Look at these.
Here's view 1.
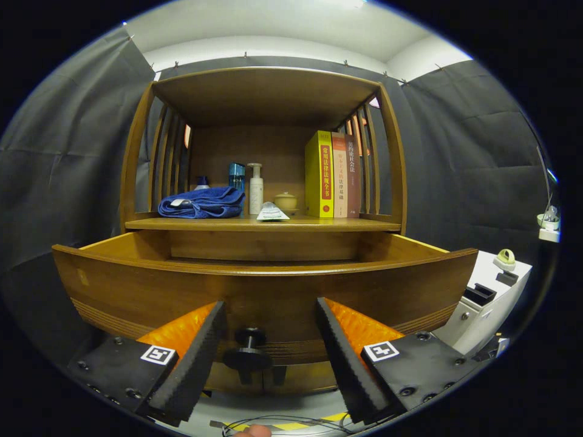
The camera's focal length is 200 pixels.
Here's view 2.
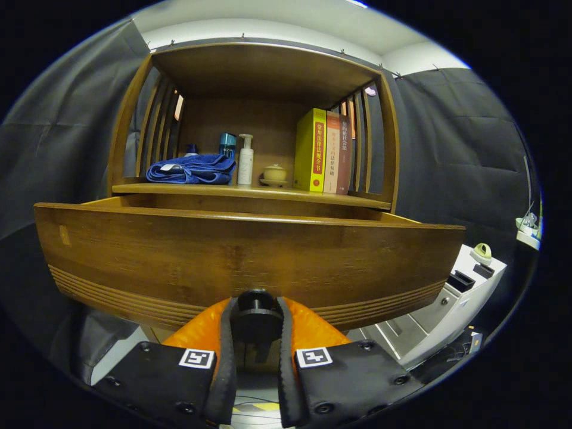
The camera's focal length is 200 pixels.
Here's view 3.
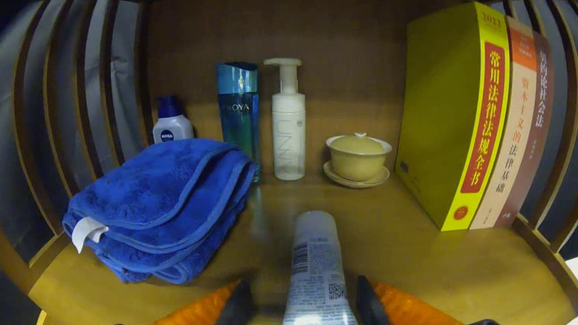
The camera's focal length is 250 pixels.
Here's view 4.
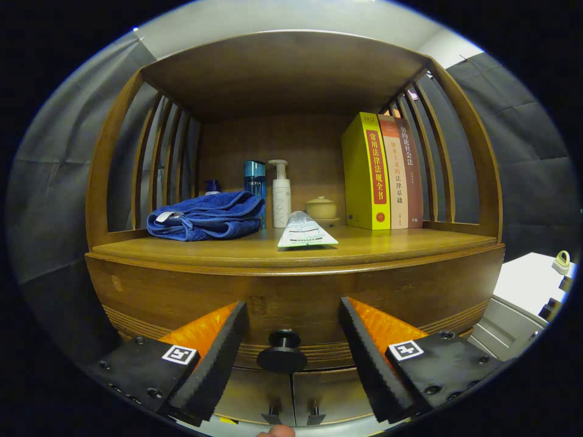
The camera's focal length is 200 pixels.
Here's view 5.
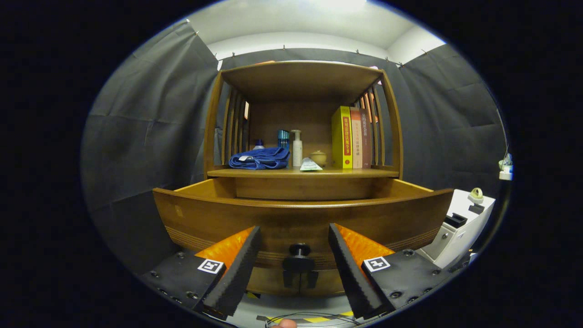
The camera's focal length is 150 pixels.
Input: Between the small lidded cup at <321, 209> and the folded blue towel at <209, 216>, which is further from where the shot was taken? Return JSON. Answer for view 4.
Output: {"value": "small lidded cup"}
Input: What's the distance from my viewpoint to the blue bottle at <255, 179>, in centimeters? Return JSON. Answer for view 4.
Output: {"value_cm": 44.9}
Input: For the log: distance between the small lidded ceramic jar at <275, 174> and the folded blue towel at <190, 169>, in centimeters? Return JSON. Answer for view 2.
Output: {"value_cm": 27.0}
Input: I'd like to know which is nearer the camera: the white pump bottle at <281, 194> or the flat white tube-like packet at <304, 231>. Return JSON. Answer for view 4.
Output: {"value": "flat white tube-like packet"}
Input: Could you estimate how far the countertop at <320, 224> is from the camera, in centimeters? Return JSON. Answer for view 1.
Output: {"value_cm": 35.9}
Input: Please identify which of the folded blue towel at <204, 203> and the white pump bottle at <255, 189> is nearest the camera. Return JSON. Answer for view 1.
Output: {"value": "folded blue towel"}
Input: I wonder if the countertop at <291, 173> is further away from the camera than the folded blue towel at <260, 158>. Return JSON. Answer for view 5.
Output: {"value": false}
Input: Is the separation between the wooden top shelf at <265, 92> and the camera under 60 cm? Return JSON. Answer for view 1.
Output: {"value": true}
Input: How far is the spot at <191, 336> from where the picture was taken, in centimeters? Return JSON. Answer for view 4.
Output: {"value_cm": 8.5}
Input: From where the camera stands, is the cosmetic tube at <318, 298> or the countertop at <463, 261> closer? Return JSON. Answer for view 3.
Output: {"value": "cosmetic tube"}
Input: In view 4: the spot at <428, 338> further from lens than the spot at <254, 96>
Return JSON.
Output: {"value": false}
